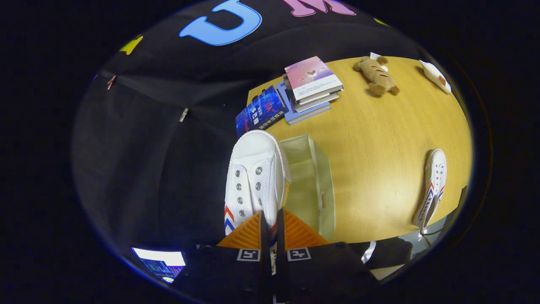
[request] distance camera the point at <182, 196>
1. 110.8 cm
2. 65.9 cm
3. 39.2 cm
4. 186.2 cm
[reply] 2
[request] Need depth of the point at <169, 176> from the camera.
1. 63.1 cm
2. 6.2 cm
3. 29.1 cm
4. 13.4 cm
[reply] 1
[request] Compare the depth of the point at <169, 111> and the point at <370, 83>; which is closer to the camera?
1. the point at <370, 83>
2. the point at <169, 111>
[reply] 1
[request] Which of these two is further from the camera: the point at <313, 150>, the point at <225, 130>?
1. the point at <225, 130>
2. the point at <313, 150>
[reply] 1
[request] What distance is there between the point at <313, 150> and the point at <169, 176>?
1. 79.7 cm
2. 21.4 cm
3. 153.9 cm
4. 41.3 cm
[reply] 1
